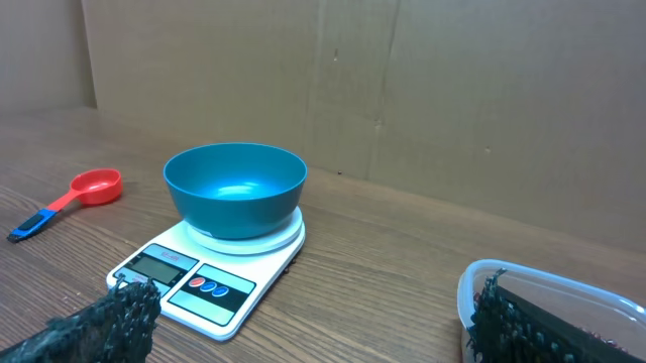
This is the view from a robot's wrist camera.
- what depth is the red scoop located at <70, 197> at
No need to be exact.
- ~44 centimetres
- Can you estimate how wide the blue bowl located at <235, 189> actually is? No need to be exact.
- ~14 centimetres
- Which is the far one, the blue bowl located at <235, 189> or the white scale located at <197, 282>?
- the blue bowl
